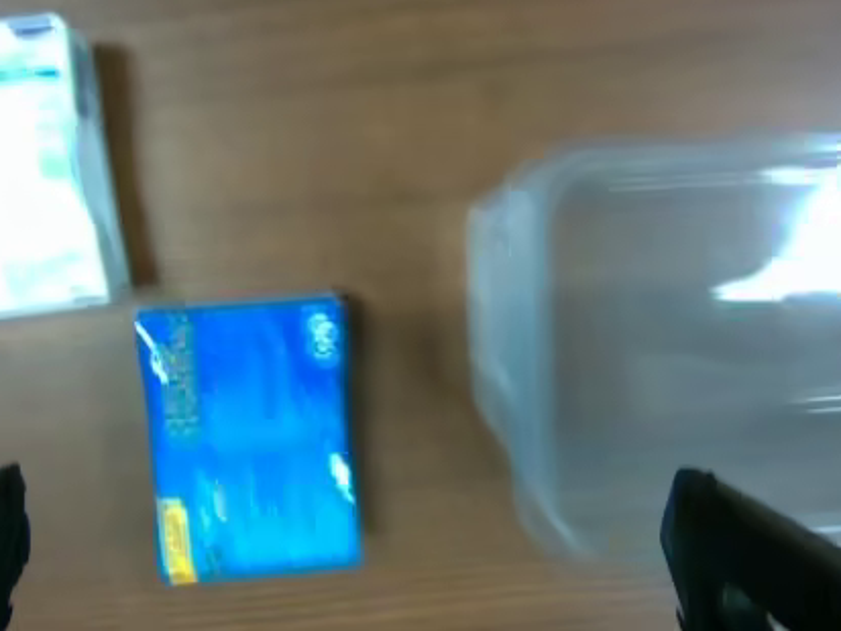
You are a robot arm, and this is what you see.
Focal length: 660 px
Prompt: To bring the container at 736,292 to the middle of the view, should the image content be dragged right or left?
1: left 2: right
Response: 1

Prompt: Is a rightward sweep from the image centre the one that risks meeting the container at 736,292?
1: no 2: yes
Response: 2

